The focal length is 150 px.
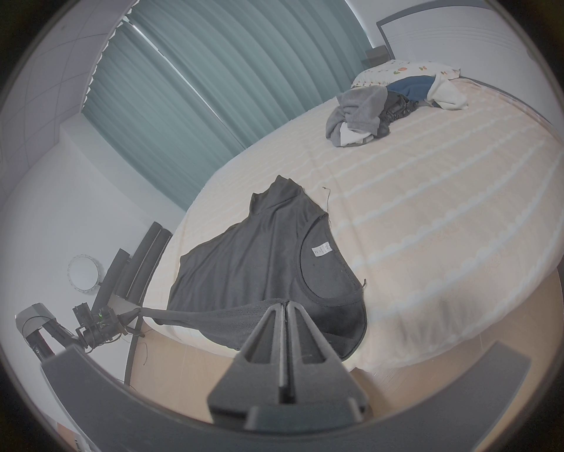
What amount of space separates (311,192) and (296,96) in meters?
1.45

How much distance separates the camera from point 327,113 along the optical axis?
28.36 inches

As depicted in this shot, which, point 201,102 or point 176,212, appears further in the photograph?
point 176,212

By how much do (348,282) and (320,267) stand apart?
0.05 metres

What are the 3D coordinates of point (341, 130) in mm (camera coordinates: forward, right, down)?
(413, 190, -301)

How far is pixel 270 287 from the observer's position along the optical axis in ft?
0.87

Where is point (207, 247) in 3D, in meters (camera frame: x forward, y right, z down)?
(0.505, -0.262, 0.076)

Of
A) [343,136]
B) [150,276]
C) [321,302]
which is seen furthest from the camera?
[150,276]

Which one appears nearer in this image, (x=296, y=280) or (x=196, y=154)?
(x=296, y=280)

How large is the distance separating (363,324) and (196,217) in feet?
3.06

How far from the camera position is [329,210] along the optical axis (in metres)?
0.30

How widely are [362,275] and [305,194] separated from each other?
0.23m

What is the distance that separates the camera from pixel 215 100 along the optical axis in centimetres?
121.7

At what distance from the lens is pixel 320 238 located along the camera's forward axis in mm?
275

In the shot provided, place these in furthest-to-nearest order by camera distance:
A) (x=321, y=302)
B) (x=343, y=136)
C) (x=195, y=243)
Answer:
(x=195, y=243), (x=343, y=136), (x=321, y=302)

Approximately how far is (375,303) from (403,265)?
0.06 meters

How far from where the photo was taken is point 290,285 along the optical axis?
24.7 cm

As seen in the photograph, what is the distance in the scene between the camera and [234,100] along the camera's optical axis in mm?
1233

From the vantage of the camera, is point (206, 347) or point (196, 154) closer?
point (206, 347)

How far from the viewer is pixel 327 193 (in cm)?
33.2

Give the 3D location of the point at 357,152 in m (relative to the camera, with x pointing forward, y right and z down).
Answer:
(0.368, 0.210, -0.201)

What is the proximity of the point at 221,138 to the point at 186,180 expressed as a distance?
901 millimetres

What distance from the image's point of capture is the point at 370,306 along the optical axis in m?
0.17
